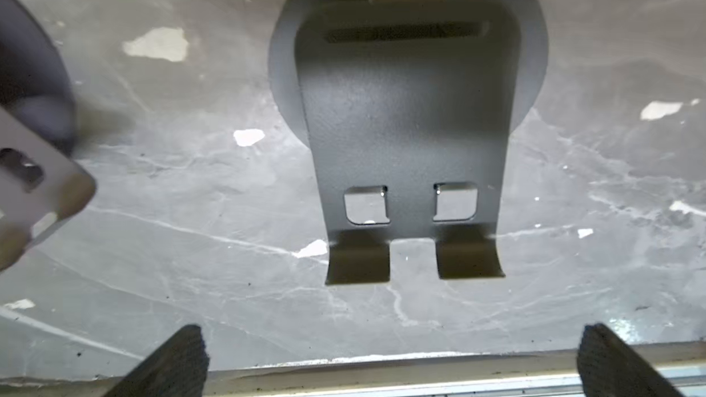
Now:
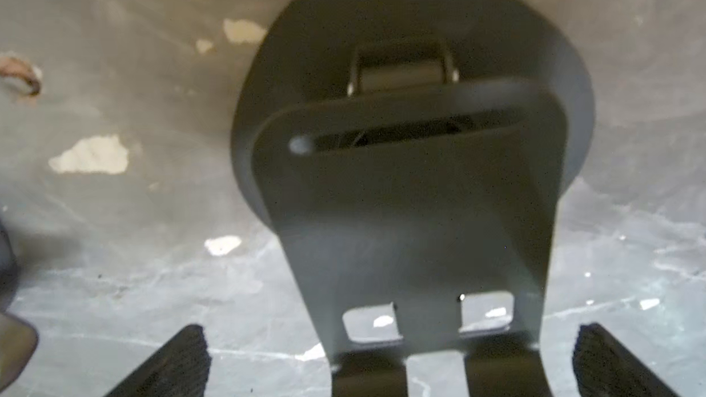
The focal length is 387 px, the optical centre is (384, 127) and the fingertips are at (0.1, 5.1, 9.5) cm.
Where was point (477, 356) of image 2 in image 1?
[446, 241]
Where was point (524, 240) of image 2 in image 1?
[488, 135]
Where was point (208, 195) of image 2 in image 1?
[245, 90]
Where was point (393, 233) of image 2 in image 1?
[391, 120]
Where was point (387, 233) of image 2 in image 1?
[386, 119]
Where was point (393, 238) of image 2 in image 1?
[390, 124]
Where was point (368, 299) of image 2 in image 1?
[366, 180]
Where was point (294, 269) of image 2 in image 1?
[311, 151]
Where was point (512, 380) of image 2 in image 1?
[470, 256]
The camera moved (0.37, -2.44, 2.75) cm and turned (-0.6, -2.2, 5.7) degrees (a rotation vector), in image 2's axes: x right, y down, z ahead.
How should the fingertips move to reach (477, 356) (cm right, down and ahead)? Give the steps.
In image 1: (446, 241)
Lens distortion: small
With the camera's turn undone = (446, 241) rotated by (0.6, 2.2, -5.7) degrees = (472, 230)
Shift in y = 230 - 356 = -126 px
Pixels from centre = 230 - 127 = 103 px
Depth = (focal length · move down - pixels from centre · move ahead) / shift = (387 · (-2.44) - 103 · 2.75) / (-126) = (-944.28 - 283.25) / (-126) = -1227.53 / (-126) = 9.7 cm
Right of the camera ≈ 2.3 cm
Down from the camera ≈ 5.4 cm
From the fingertips = (right, down, depth) - fingertips = (2.3, 5.4, 9.7) - (0.1, 5.1, 9.5) = (2.2, 0.3, 0.2) cm
Would closing now pinch that exact spot? maybe
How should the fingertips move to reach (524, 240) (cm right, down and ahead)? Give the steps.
In image 1: (488, 135)
Lens distortion: small
With the camera's turn undone = (488, 135) rotated by (0.6, 2.2, -5.7) degrees = (504, 120)
Shift in y = 120 - 240 = -120 px
Pixels from centre = 120 - 127 = -7 px
Depth = (focal length · move down - pixels from centre · move ahead) / shift = (387 · (-2.44) - (-7) · 2.75) / (-120) = (-944.28 - (-19.25)) / (-120) = -925.03 / (-120) = 7.7 cm
Right of the camera ≈ 2.8 cm
Down from the camera ≈ 2.1 cm
From the fingertips = (right, down, depth) - fingertips = (2.8, 2.1, 7.7) - (0.1, 5.1, 9.5) = (2.7, -3.0, -1.8) cm
Would closing now pinch that exact spot? no
